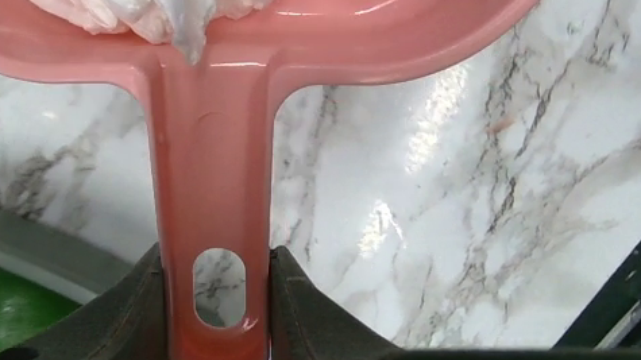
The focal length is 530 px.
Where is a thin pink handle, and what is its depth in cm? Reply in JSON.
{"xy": [209, 115], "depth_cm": 11.2}
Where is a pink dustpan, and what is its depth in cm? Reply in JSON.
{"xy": [381, 7], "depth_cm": 12.5}
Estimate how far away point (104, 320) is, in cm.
9.1
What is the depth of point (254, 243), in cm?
12.3
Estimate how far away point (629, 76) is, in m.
0.23
